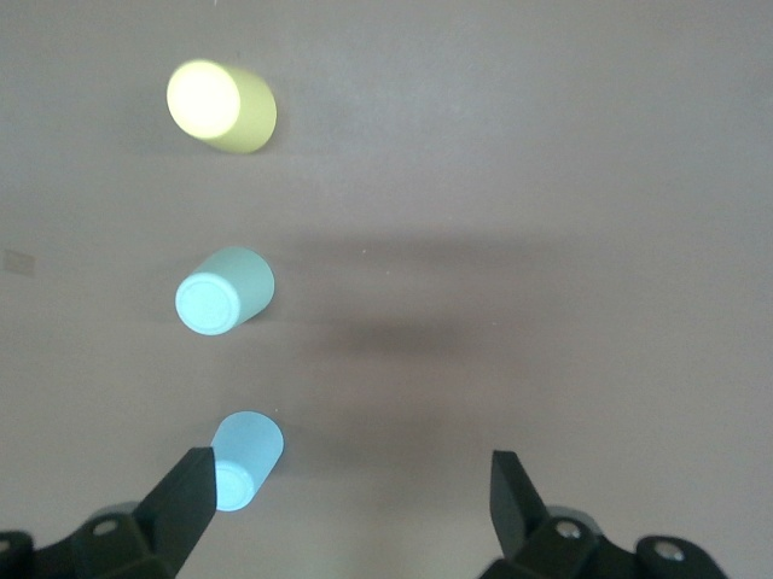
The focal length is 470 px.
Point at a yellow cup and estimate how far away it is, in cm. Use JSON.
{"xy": [224, 105], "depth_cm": 35.4}
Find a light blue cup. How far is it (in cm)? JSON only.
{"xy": [230, 288], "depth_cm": 39.4}
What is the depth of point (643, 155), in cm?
44.2
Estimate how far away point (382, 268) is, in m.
0.47
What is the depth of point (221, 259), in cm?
43.3
